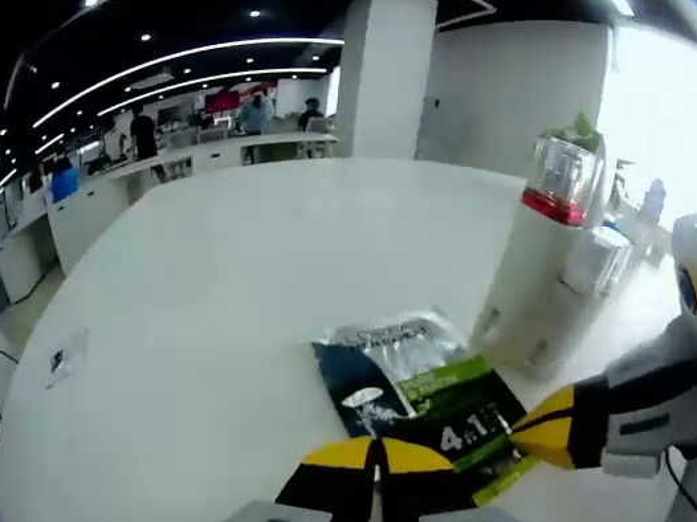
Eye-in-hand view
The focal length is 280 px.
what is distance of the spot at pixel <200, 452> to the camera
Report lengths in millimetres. 120 millimetres
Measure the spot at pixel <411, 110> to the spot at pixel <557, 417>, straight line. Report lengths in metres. 2.830 metres
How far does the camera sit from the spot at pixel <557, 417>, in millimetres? 101 millimetres
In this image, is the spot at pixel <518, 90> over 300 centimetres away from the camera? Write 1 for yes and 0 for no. 0
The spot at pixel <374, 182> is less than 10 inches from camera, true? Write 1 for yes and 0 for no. 0
